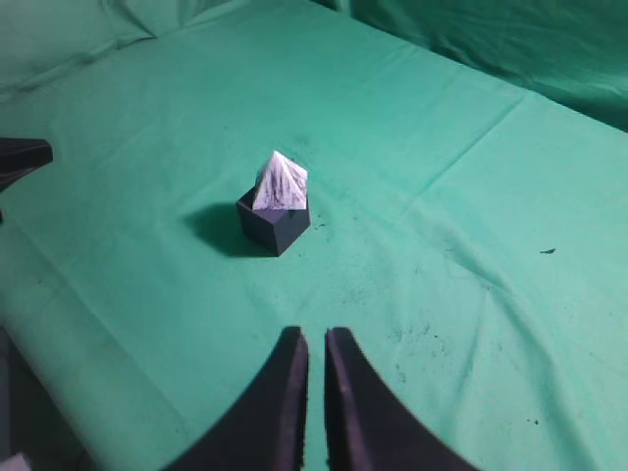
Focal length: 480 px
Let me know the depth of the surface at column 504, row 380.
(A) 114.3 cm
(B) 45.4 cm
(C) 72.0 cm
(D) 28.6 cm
(B) 45.4 cm
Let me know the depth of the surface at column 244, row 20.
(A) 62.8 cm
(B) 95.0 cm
(B) 95.0 cm
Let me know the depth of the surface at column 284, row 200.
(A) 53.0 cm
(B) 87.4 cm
(A) 53.0 cm
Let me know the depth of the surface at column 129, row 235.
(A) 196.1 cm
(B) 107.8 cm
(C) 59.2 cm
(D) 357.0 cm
(C) 59.2 cm
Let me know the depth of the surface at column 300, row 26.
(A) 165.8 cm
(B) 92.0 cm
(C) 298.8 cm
(B) 92.0 cm
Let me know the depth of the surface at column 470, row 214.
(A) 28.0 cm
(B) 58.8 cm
(B) 58.8 cm
